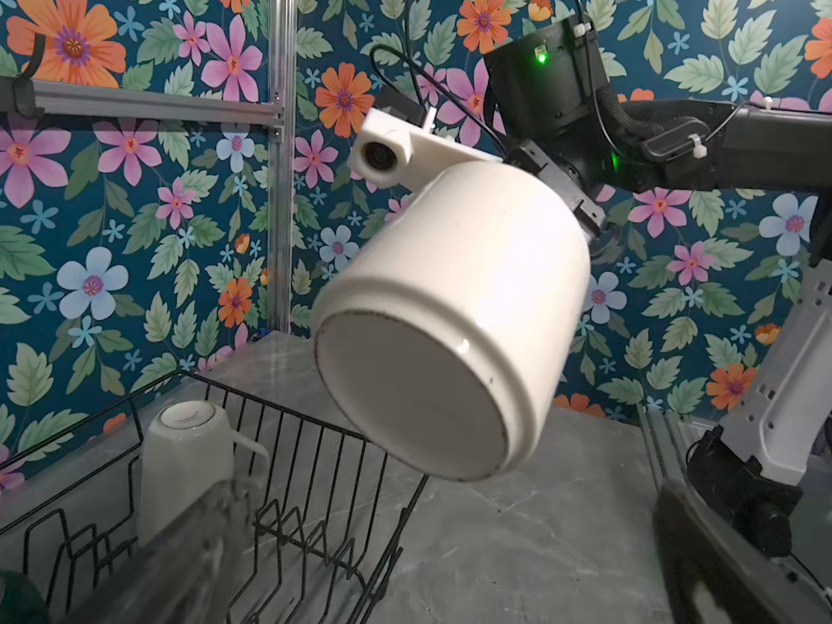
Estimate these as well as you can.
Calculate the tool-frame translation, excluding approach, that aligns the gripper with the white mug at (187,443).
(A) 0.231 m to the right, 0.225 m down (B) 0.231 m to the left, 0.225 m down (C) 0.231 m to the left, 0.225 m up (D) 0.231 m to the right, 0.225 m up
B
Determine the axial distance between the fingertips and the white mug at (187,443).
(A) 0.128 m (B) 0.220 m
B
